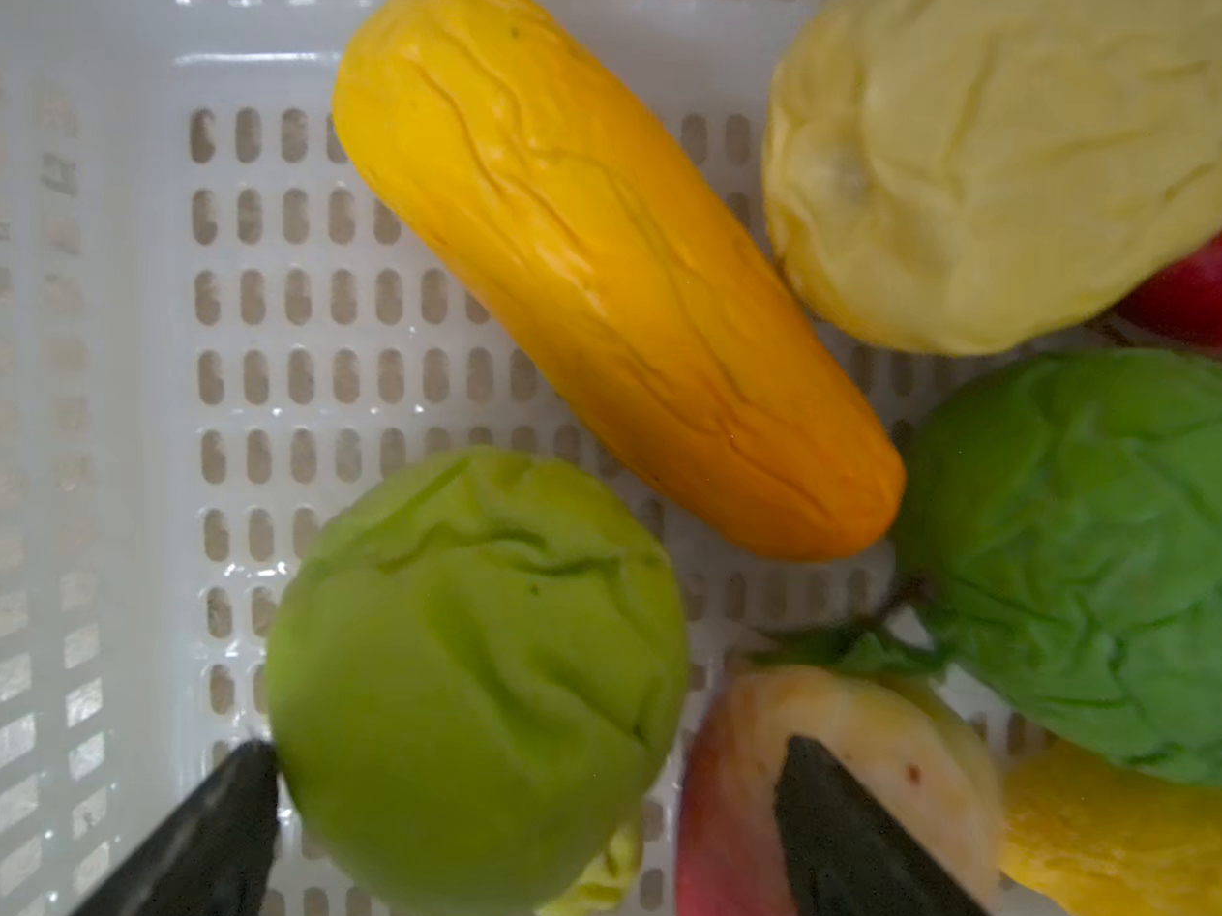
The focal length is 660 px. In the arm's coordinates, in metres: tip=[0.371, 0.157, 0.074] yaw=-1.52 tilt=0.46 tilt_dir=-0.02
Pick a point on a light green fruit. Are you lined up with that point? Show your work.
Light green fruit: at (474, 678)
Where the gripper would land: (520, 788)
Gap right in the image ≈ -0.007 m
Gap up in the image ≈ 0.019 m
Image right, in the arm's axes = (cos(yaw), sin(yaw)) = (cos(-1.52), sin(-1.52)) = (0.051, -0.999)
Image up, in the arm's axes = (-sin(yaw), cos(yaw)) = (0.999, 0.051)
Move = gap right × image right + gap up × image up = -0.007 × (0.051, -0.999) + 0.019 × (0.999, 0.051) = (0.019, 0.008) m
New position = tip + move = (0.371, 0.157) + (0.019, 0.008) = (0.390, 0.165) m
Distance to move = √(0.019² + 0.008²) = 0.021 m
Lined up (within 0.02 m)? 0.021 ≥ 0.02, so no
